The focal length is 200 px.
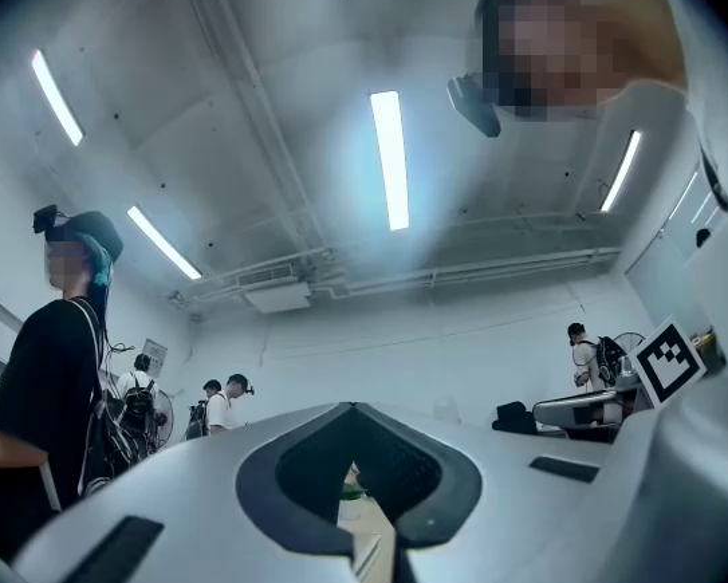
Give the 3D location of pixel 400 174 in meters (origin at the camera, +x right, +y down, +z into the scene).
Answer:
(0.298, -0.962, 1.538)

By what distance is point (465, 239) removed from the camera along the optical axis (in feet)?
9.892

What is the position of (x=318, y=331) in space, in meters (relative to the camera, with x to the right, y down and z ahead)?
(-0.681, 0.599, 2.932)

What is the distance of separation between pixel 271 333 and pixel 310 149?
2646 millimetres

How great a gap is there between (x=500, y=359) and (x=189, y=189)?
4.397m

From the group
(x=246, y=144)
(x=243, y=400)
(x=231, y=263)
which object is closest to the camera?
(x=246, y=144)

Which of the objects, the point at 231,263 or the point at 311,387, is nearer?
the point at 311,387

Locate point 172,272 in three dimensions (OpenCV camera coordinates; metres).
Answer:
(-3.117, -0.350, 2.553)

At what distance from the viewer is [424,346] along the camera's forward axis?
8.289 ft

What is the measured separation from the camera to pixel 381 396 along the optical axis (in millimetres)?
2266

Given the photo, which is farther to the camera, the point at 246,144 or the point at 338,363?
the point at 338,363

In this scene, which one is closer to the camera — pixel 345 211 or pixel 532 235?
pixel 345 211

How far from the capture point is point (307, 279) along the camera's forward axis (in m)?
2.747

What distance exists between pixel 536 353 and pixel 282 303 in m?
3.615

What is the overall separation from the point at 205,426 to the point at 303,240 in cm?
230.9

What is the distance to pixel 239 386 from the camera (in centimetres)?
164.5

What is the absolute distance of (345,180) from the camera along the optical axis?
221.7 cm

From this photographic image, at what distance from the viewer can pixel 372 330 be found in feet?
9.185

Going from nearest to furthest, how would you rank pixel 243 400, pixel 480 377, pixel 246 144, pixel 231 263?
pixel 246 144 → pixel 480 377 → pixel 243 400 → pixel 231 263

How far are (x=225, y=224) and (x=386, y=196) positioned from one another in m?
2.169

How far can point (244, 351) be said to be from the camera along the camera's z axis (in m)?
2.921

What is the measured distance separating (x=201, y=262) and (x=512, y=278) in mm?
4993

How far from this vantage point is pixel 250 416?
2.303m
